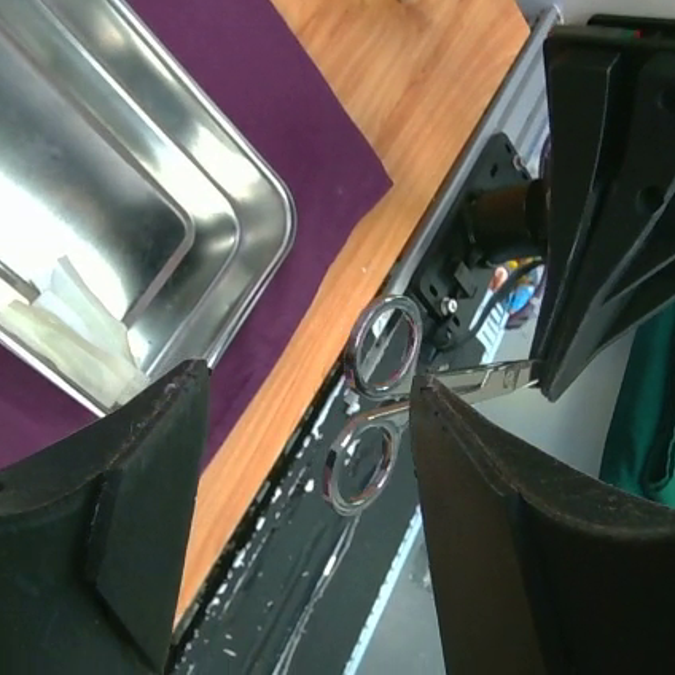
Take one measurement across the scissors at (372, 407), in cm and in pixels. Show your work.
Real span ≈ 15.5 cm
Edges: (353, 515), (392, 297)
Span in pixels = √((392 - 353)² + (515 - 297)²) = 221 px
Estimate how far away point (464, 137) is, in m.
0.541
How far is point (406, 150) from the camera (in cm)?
48.8
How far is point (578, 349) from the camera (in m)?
0.232
